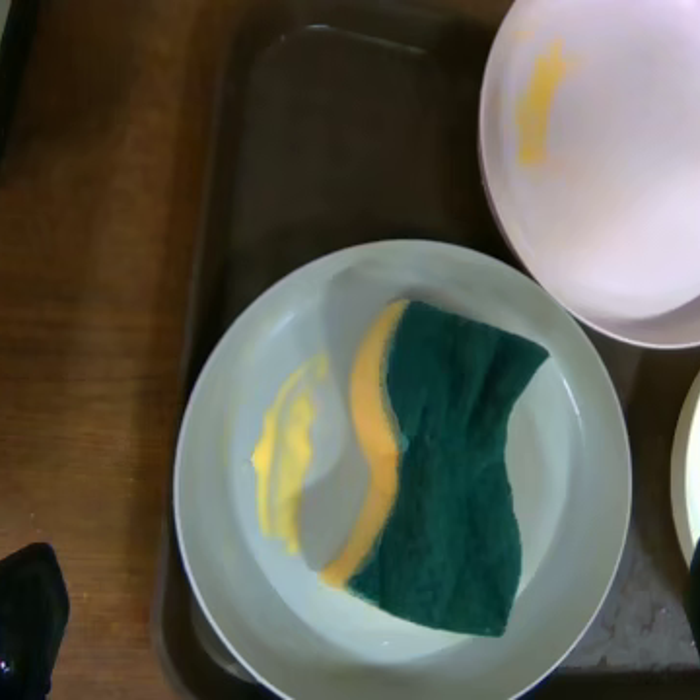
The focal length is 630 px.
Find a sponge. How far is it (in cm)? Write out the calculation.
Location: (428, 560)
Endpoints: (413, 621), (458, 317)
Apparent span = √((458 - 413)² + (621 - 317)²) = 307 px
Actual span ≈ 10.9 cm
Distance = focal length · actual span / apparent span = 630 · 10.9 / 307 = 22.4 cm
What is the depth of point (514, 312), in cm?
27.9
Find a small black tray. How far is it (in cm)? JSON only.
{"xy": [347, 109], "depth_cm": 27.8}
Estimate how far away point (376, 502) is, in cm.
24.2
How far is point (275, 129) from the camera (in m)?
0.27
